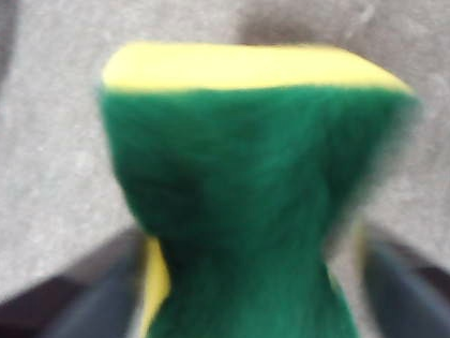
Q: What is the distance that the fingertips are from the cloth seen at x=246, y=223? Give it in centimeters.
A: Approx. 0.7 centimeters.
